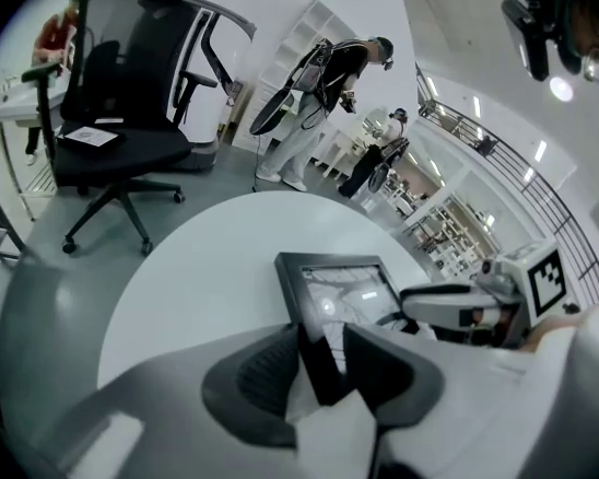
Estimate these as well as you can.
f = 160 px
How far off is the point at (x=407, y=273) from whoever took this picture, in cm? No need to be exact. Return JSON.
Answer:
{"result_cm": 28}
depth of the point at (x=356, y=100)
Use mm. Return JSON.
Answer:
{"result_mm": 1954}
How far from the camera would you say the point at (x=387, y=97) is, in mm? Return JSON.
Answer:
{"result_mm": 2028}
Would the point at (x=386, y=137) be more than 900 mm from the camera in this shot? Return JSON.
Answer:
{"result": true}
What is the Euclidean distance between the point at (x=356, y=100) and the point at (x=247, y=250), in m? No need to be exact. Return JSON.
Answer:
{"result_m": 2.92}
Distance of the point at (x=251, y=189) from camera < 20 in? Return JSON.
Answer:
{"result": false}
